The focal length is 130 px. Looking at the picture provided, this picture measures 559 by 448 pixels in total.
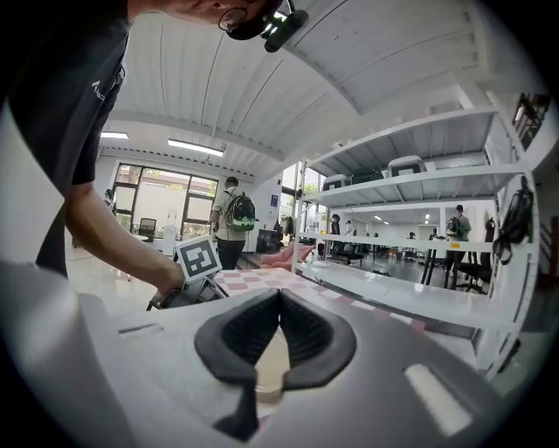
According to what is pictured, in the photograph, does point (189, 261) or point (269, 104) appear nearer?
point (189, 261)

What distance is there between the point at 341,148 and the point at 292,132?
1619mm

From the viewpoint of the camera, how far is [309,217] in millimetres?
6571

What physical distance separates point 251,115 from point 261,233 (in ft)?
11.46

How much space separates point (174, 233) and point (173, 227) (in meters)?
0.18

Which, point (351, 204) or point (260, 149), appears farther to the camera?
point (260, 149)

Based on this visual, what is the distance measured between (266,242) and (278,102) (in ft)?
13.33

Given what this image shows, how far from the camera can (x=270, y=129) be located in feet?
7.63

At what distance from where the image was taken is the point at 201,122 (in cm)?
204.9

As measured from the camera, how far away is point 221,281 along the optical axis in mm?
558

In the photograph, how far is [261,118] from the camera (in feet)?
6.66

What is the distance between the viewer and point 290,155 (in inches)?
116.25

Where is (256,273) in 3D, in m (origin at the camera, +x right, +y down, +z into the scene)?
(-0.141, 0.300, 0.744)

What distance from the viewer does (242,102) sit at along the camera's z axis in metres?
1.67

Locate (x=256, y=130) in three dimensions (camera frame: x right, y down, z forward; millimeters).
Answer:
(-489, -1891, 2369)

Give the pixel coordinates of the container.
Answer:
(270,368)

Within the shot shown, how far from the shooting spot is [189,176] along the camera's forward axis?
12.664ft

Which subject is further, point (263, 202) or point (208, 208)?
point (263, 202)
